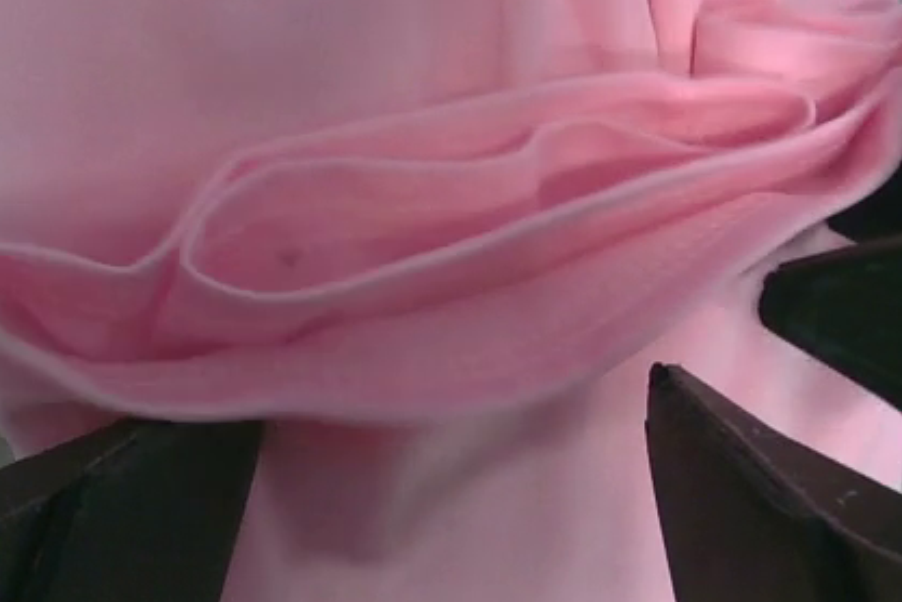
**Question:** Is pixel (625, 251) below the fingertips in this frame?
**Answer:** No.

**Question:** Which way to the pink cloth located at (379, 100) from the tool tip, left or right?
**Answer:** Left.

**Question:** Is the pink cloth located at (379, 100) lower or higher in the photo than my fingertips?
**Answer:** Higher.

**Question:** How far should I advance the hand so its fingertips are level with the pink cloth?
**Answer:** 0.037 m.

